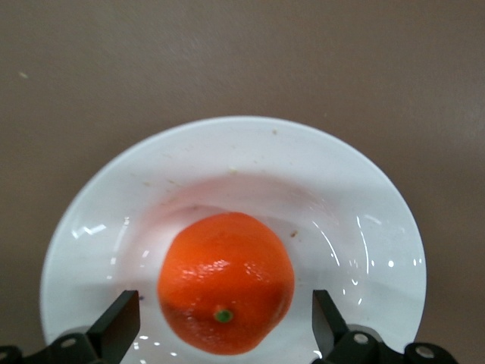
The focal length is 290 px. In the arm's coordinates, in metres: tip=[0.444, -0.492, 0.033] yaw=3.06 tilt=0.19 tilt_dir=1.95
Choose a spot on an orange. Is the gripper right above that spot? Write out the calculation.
Orange: pixel (226, 282)
Spot straight below the gripper: (226, 296)
Offset right in the image ~ 0.001 m
Offset up in the image ~ 0.022 m
Image right, in the arm's axes = (cos(yaw), sin(yaw)) = (cos(3.06), sin(3.06)) = (-0.997, 0.082)
Image up, in the arm's axes = (-sin(yaw), cos(yaw)) = (-0.082, -0.997)
Move = offset right * image right + offset up * image up = 0.001 * (-0.997, 0.082) + 0.022 * (-0.082, -0.997) = (-0.003, -0.022) m
New position = tip + move = (0.444, -0.492) + (-0.003, -0.022) = (0.441, -0.514) m
Length of the move = sqrt((-0.003)**2 + (-0.022)**2) = 0.022 m
Lined up (within 0.02 m)? 0.022 >= 0.02, so no
